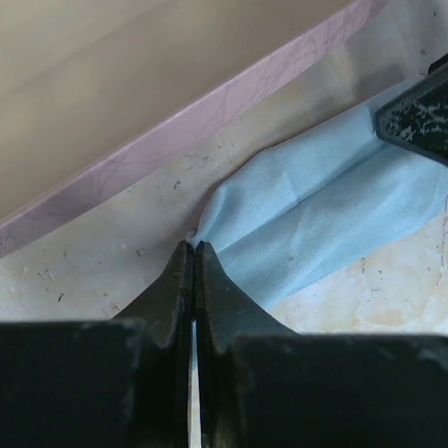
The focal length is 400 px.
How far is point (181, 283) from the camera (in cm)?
10.4
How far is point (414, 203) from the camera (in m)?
0.166
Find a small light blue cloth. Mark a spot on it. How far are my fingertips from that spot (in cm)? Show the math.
Where the fingertips would meet: at (196, 253), depth: about 14.9 cm
Small light blue cloth: at (326, 196), depth: about 15.7 cm
Forward = object depth - fingertip depth = 15.7 - 14.9 = 0.8 cm
Right of the fingertips: about 5.1 cm
Down from the fingertips: about -2.1 cm
Distance = sqrt(forward^2 + right^2 + down^2) = sqrt(0.8^2 + 5.1^2 + (-2.1)^2) = 5.6 cm
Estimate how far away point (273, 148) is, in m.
0.154
